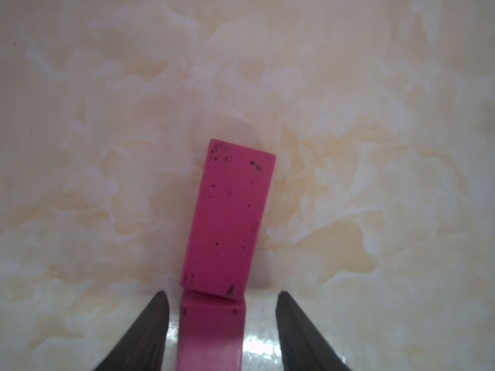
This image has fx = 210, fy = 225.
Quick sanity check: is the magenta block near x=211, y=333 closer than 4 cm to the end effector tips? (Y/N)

Y

